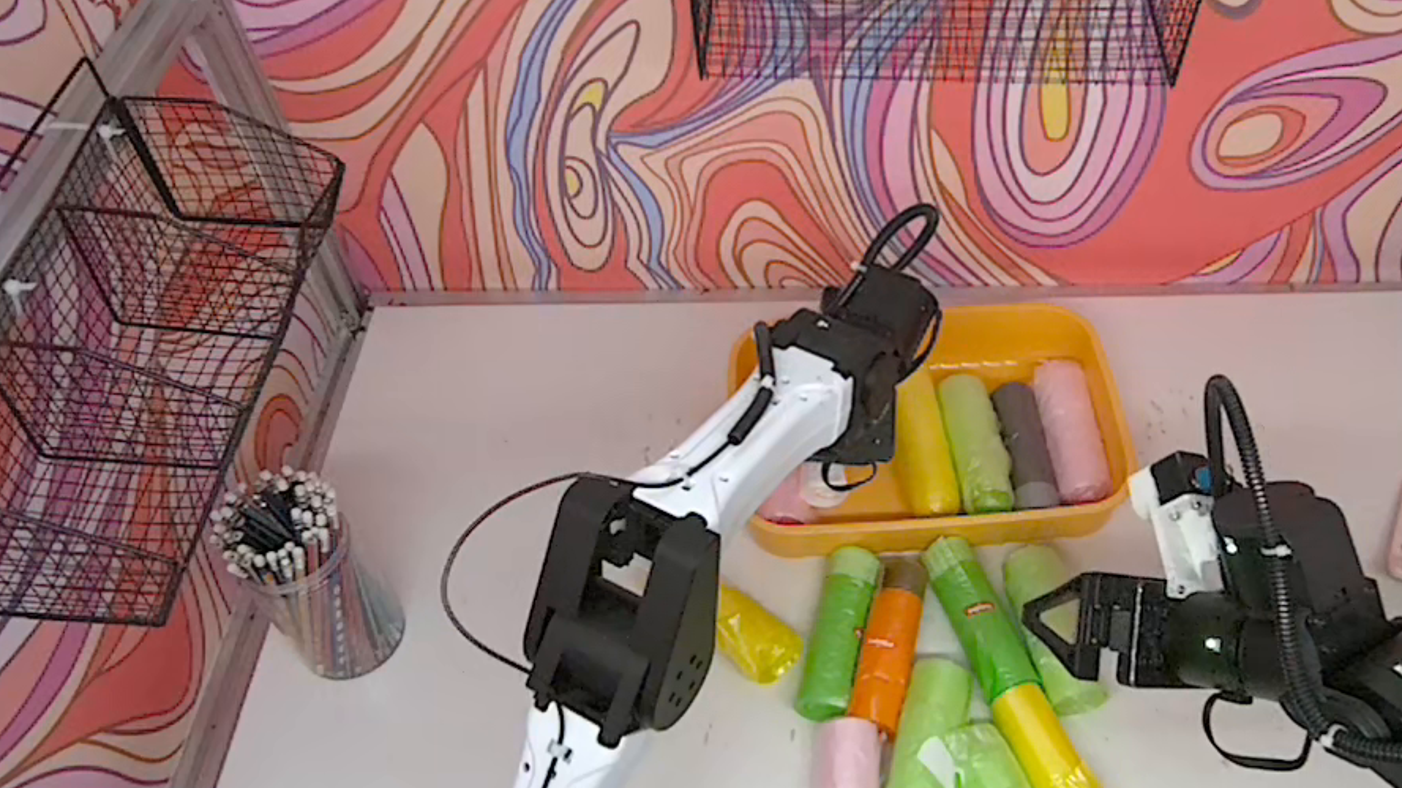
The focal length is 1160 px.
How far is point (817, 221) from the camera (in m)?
1.198
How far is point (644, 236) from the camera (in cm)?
120.0
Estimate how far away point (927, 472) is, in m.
1.027
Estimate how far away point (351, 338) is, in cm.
123.5
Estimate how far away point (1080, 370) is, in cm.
110.3
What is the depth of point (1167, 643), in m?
0.701
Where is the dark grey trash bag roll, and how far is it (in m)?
(1030, 466), 1.041 m
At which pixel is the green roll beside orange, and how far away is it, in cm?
(842, 619), 94.8 cm
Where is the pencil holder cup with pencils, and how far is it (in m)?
(280, 531), 0.872 m
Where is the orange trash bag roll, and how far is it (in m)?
(878, 694), 0.918 m
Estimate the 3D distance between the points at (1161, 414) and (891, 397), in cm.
40.6
